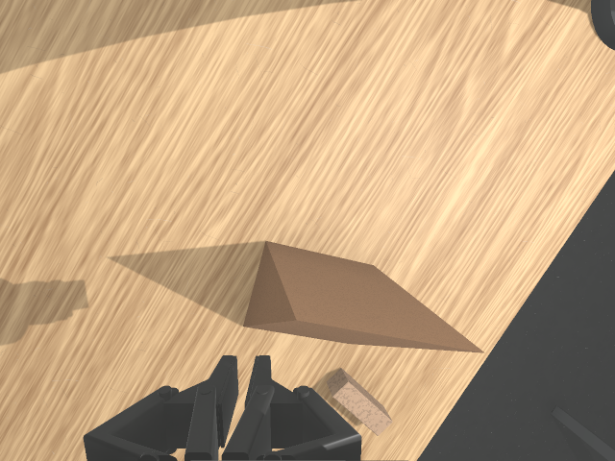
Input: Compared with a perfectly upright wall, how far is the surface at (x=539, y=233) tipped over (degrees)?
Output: 90 deg
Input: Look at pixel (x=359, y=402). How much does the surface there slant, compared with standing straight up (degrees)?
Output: 90 deg
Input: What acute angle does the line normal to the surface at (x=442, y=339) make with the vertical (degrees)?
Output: 90 deg
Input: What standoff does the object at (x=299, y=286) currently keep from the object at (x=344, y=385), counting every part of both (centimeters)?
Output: 2.5 centimeters
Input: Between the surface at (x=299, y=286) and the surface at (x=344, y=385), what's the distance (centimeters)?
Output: 16.5 centimeters
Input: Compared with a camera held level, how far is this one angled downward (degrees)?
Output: 73 deg
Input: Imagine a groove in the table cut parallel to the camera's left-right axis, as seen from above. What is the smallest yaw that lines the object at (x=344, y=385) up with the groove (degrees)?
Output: 47 deg
